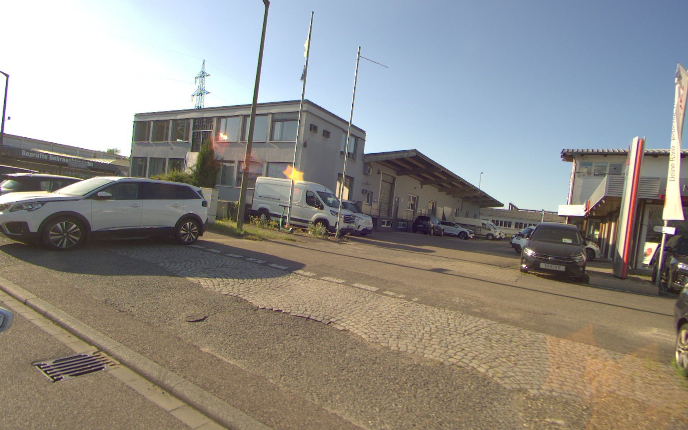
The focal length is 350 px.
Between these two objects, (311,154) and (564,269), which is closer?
(564,269)

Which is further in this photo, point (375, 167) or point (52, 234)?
point (375, 167)

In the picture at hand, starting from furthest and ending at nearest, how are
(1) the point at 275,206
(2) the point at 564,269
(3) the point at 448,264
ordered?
(1) the point at 275,206 → (3) the point at 448,264 → (2) the point at 564,269

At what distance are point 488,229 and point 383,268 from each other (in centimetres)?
3870

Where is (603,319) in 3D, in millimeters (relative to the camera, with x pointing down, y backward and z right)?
(1674, -6473, 4727)

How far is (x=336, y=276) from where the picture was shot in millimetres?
7854

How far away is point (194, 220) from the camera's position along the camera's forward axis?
1004cm

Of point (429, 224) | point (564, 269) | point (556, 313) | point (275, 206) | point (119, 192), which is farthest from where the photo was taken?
point (429, 224)

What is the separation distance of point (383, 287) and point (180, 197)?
6.02m

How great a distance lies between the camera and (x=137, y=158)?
32510 millimetres

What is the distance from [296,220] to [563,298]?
12.2 m

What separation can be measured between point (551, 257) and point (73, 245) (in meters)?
12.3

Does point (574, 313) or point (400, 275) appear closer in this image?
point (574, 313)

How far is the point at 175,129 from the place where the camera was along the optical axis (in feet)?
97.9

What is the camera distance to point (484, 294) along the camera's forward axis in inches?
297

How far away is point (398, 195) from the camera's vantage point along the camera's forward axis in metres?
36.0

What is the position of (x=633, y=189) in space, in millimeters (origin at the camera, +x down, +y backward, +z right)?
(-1018, -10622, 8660)

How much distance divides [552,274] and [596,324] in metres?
4.67

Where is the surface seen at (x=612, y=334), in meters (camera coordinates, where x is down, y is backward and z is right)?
(1.67, -5.58, 4.21)

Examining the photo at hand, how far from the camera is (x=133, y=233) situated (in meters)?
8.48

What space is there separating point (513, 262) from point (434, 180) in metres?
26.0

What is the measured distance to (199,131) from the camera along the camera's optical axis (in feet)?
90.8

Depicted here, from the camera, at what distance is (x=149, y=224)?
8.80 meters
